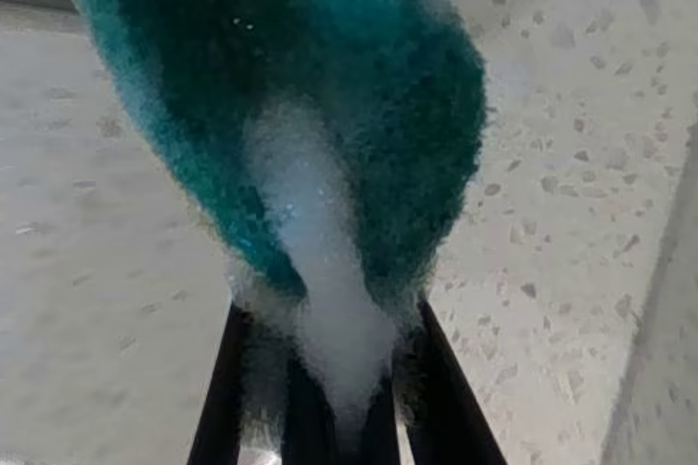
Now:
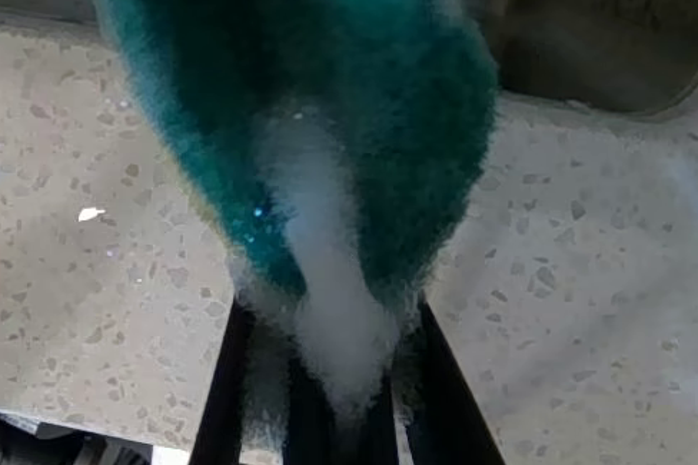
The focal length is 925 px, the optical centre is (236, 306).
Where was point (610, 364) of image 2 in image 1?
[175, 294]
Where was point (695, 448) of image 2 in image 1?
hidden
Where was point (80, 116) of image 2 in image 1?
out of view
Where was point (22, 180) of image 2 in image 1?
out of view
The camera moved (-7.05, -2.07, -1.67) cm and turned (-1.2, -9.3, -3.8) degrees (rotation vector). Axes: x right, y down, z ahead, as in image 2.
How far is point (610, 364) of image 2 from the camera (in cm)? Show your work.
In image 1: (175, 294)
Lens distortion: small
With the camera's turn undone = (175, 294) rotated by (1.2, 9.3, 3.8) degrees = (327, 275)
Disparity in x = 327 - 610 = -283 px
Pixels from centre = 327 - 236 = 91 px
Depth = (focal length · move right - pixels from centre · move ahead) / disparity = (925 · (-7.05) - 91 · (-1.67)) / (-283) = (-6521.25 - (-151.97)) / (-283) = -6369.28 / (-283) = 22.5 cm
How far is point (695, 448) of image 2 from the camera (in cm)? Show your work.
In image 1: hidden, so can't triangulate
Depth ≈ 22.7 cm
